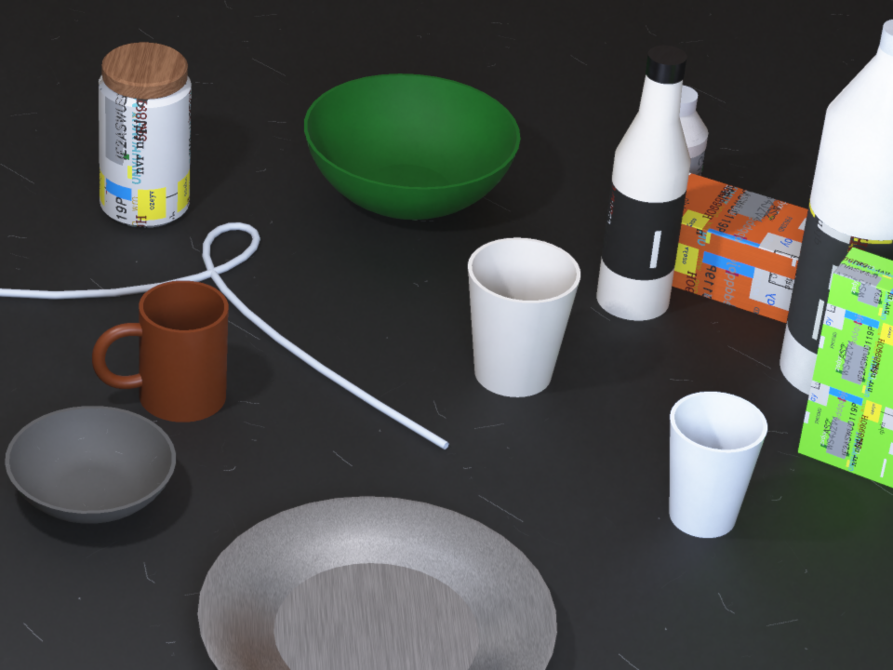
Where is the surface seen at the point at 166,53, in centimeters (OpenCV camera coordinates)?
(-22.9, -23.0, 208.0)

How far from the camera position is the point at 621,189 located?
200.6 cm

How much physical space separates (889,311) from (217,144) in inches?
26.51

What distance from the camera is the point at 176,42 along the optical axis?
2373 millimetres

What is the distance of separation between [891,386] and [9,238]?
0.733 m

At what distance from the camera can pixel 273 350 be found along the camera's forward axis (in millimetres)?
2001

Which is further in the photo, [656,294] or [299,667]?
[656,294]

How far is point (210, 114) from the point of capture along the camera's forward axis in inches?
89.56

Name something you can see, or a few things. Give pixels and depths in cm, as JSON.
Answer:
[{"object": "mug", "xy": [175, 351], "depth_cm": 188.1}]

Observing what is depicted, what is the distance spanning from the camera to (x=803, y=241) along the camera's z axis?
196.2 centimetres

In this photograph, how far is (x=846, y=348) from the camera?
1.873 metres

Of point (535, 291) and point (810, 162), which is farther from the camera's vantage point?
point (810, 162)

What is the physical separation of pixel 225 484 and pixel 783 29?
2.896 feet

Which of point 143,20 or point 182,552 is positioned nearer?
point 182,552

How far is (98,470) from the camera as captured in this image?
1862 mm

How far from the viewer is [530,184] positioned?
222.0 centimetres

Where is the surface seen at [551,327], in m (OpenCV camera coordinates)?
(0.079, -0.006, 1.932)

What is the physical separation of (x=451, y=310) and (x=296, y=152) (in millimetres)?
262
